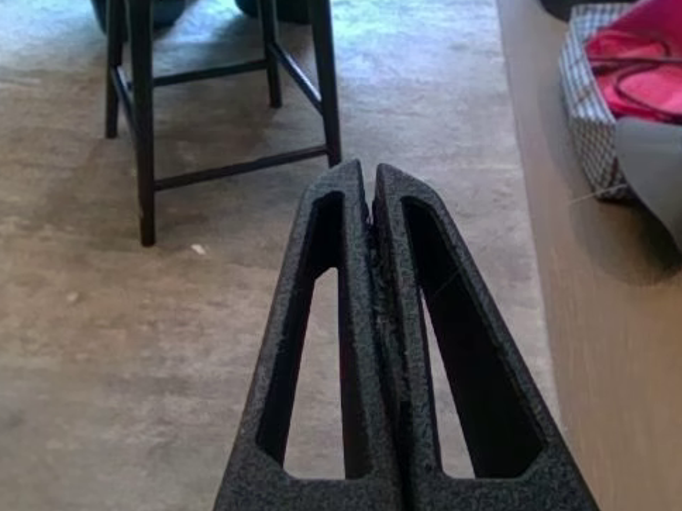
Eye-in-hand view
the surface at (600, 351) z-depth - 159 centimeters
the surface at (200, 87) z-depth - 213 centimeters
the surface at (633, 13) z-depth - 206 centimeters
the surface at (630, 276) z-depth - 173 centimeters
the surface at (430, 13) z-depth - 243 centimeters
the surface at (609, 97) z-depth - 190 centimeters
the surface at (282, 93) camera depth - 213 centimeters
